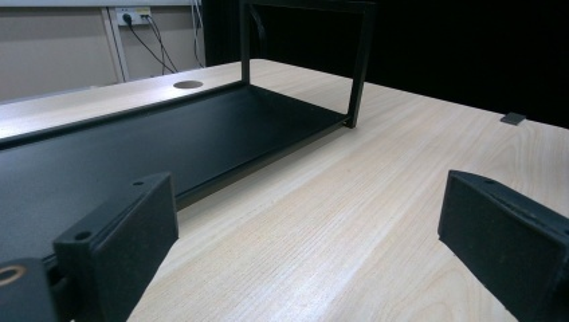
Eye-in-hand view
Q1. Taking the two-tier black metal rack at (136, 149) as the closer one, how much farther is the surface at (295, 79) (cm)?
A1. 25.8 centimetres

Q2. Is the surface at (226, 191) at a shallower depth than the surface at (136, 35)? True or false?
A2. true

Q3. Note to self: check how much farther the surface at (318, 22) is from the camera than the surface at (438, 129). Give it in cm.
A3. 69.6 centimetres

